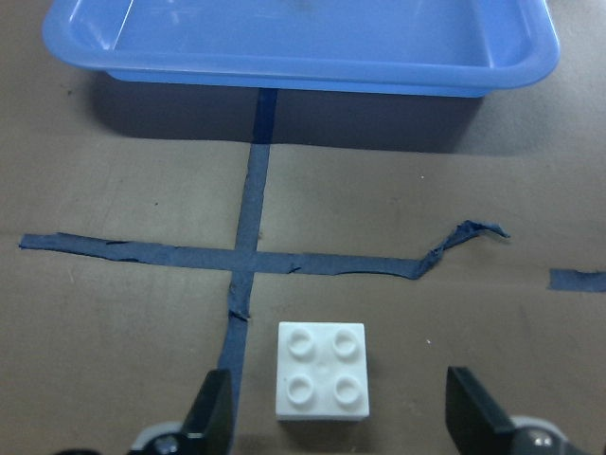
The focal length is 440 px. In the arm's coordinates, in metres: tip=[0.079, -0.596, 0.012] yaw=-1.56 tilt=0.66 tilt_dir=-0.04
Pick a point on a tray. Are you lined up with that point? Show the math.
Tray: at (449, 47)
Where the gripper would land if it went straight down: (337, 386)
Offset right in the picture ≈ 0.077 m
Offset up in the picture ≈ 0.193 m
Picture right, in the arm's axes = (cos(yaw), sin(yaw)) = (cos(-1.56), sin(-1.56)) = (0.011, -1.000)
Picture up, in the arm's axes = (-sin(yaw), cos(yaw)) = (1.000, 0.011)
Move = offset right · picture right + offset up · picture up = 0.077 · (0.011, -1.000) + 0.193 · (1.000, 0.011) = (0.194, -0.075) m
New position = tip + move = (0.079, -0.596) + (0.194, -0.075) = (0.273, -0.671) m
Length of the move = √(0.194² + (-0.075)²) = 0.208 m
Lined up (within 0.02 m)? 0.208 ≥ 0.02, so no
